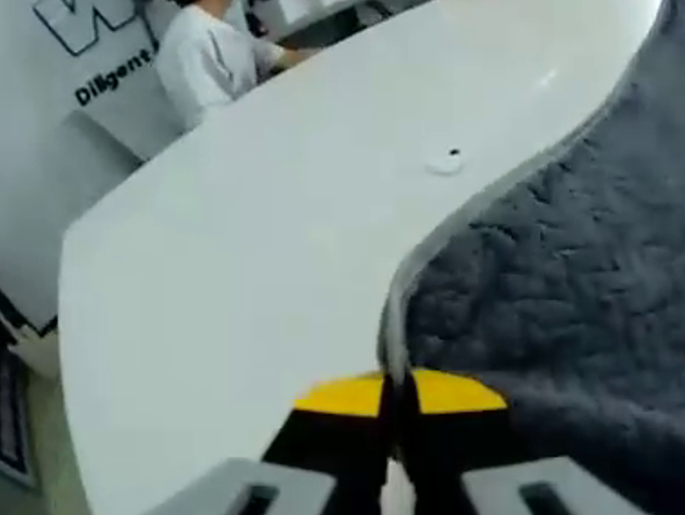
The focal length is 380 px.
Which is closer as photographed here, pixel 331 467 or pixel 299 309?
pixel 331 467

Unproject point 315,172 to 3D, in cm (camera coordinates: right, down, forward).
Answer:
(-3.2, -9.6, 42.9)

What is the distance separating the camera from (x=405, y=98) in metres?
0.49

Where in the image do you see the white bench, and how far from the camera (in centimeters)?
(262,232), 38.7 centimeters

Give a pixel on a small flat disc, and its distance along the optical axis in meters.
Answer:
(447,161), 0.356 meters

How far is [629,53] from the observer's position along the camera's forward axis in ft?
1.25

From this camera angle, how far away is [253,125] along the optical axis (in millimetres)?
617

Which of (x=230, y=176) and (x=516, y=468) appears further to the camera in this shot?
(x=230, y=176)

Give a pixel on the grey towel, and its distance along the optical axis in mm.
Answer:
(678, 288), 163 mm

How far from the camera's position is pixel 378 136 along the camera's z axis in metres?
0.44

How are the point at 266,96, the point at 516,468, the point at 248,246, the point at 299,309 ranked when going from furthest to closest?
the point at 266,96
the point at 248,246
the point at 299,309
the point at 516,468

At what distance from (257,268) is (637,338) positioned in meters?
0.31

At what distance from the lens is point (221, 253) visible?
0.39 m

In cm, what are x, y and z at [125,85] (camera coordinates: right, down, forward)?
(-135.4, -93.0, 184.5)

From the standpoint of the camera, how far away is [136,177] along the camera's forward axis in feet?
2.26

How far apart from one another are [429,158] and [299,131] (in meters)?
0.24

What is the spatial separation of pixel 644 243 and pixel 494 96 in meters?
0.29

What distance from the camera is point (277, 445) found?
0.08m

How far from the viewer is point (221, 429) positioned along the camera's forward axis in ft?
0.81

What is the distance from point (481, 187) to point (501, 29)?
49.3 cm
